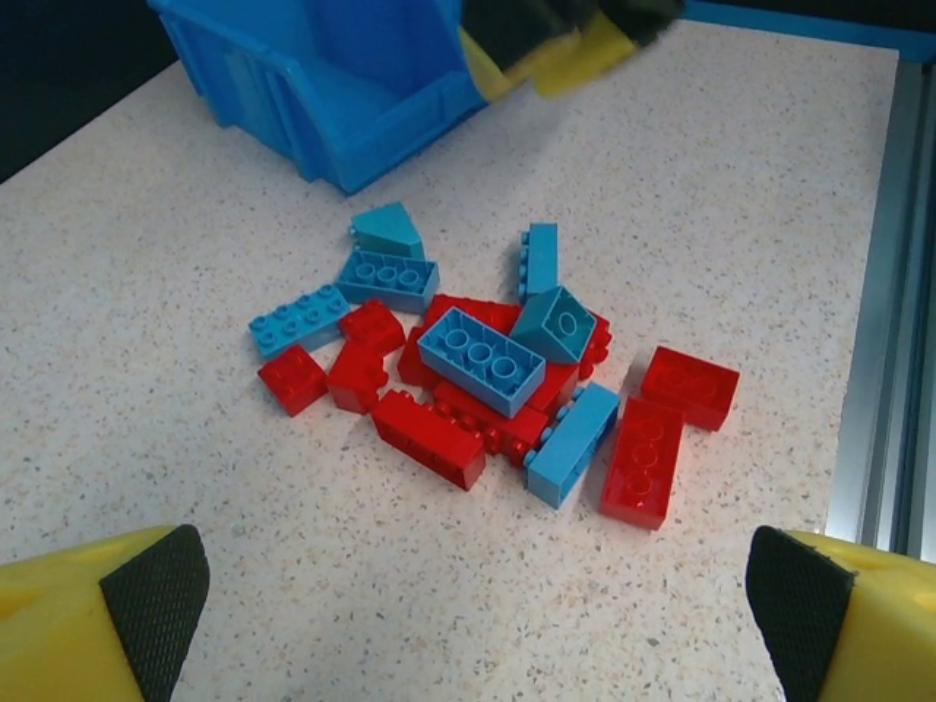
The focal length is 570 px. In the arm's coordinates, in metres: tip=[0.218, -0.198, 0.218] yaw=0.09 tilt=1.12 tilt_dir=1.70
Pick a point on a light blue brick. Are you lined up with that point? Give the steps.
Light blue brick: at (401, 281)
Where the gripper would land, going straight down: (507, 700)
Error right in the picture ≈ -0.064 m
Error up in the picture ≈ 0.239 m
Picture right, in the arm's axes = (cos(yaw), sin(yaw)) = (cos(0.09), sin(0.09)) = (0.996, 0.090)
Picture up, in the arm's axes = (-sin(yaw), cos(yaw)) = (-0.090, 0.996)
Move = error right × picture right + error up × picture up = -0.064 × (0.996, 0.090) + 0.239 × (-0.090, 0.996) = (-0.085, 0.232) m
Target = tip + move = (0.218, -0.198) + (-0.085, 0.232) = (0.133, 0.034) m
Length of the move = √((-0.085)² + 0.232²) = 0.247 m
Lined up (within 0.02 m)? 0.247 ≥ 0.02, so no
